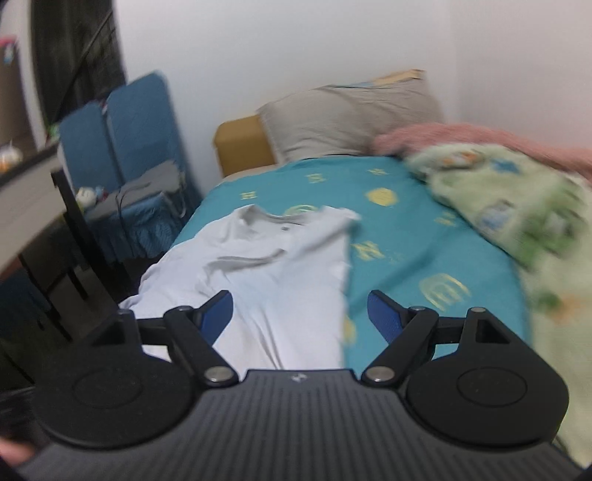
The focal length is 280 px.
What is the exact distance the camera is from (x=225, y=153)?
40.78 inches

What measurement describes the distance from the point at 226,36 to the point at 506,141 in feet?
3.58

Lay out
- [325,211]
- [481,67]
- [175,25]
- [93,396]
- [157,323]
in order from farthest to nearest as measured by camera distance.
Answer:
[175,25] > [481,67] > [325,211] > [157,323] > [93,396]

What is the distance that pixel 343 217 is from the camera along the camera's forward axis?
1.646 ft

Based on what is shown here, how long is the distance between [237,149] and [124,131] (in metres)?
0.63

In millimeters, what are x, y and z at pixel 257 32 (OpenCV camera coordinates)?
(-178, -814, 913)

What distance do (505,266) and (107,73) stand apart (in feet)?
5.87

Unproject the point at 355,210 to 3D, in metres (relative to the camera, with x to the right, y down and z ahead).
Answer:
(0.121, -0.040, 0.597)

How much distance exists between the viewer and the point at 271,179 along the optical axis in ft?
2.74

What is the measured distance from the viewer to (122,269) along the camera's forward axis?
0.97 m

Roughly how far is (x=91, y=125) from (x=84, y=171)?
24.8cm

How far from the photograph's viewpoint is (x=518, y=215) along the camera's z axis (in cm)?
36.2

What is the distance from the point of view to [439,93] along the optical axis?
1.01m

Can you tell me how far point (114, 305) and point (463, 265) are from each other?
134.7cm

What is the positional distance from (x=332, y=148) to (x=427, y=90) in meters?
0.49

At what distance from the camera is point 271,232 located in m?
0.56

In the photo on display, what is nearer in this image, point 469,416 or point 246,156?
point 469,416

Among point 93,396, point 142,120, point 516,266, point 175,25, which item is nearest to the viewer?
point 93,396

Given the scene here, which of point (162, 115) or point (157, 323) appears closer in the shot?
point (157, 323)

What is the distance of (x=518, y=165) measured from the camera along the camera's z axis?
1.422 feet

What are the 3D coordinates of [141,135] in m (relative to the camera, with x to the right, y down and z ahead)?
(-0.752, -0.440, 1.092)

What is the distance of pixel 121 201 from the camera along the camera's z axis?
90.0 centimetres

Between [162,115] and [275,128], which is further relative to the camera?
[162,115]
